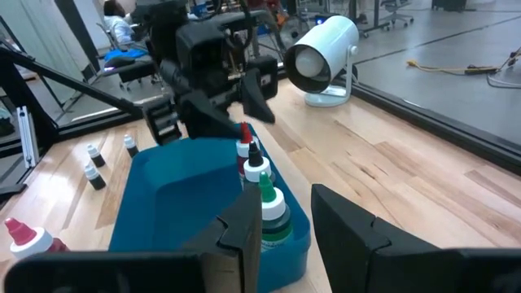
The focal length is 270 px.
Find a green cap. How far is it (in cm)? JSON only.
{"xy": [264, 181], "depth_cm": 21.7}
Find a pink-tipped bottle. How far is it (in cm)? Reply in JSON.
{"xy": [33, 240], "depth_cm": 23.4}
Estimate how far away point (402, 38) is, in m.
3.755
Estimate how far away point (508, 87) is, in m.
2.360
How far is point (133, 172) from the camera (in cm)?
37.1
